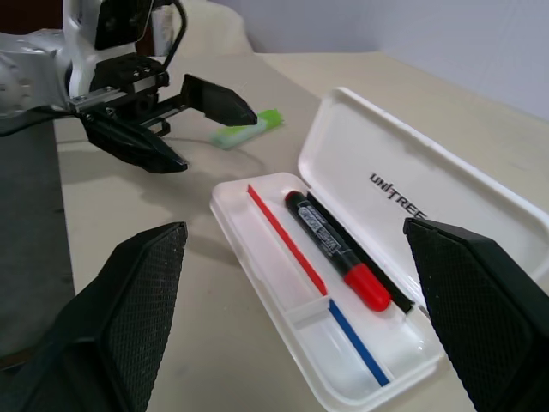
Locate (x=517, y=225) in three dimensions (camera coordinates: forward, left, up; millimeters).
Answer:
(195, -144, -11)

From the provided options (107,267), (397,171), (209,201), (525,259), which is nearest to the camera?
(107,267)

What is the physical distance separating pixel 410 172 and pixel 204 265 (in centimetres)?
17.6

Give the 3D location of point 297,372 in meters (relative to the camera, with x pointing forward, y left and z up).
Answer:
(0.213, -0.017, -0.105)

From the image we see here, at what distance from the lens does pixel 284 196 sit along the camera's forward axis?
1.135 feet

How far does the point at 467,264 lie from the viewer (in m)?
0.071

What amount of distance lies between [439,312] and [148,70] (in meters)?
0.248

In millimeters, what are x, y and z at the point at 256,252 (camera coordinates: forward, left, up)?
(294, 13, -41)

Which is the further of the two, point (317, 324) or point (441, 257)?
point (317, 324)

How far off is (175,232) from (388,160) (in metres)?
0.211

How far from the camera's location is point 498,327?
2.45 inches

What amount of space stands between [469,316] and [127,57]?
0.868 ft

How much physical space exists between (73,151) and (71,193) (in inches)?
3.04

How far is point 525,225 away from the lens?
0.629ft

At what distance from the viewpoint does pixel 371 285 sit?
25.6cm

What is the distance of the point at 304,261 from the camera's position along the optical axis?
0.916 ft

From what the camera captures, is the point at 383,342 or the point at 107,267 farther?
the point at 383,342

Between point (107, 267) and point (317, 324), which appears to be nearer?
point (107, 267)

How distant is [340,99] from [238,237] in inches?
5.91

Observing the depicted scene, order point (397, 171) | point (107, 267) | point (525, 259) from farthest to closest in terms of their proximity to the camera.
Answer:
point (397, 171) > point (525, 259) > point (107, 267)

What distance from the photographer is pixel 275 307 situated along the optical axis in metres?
0.240

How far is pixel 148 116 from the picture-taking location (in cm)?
26.6

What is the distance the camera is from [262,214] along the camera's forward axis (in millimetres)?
326
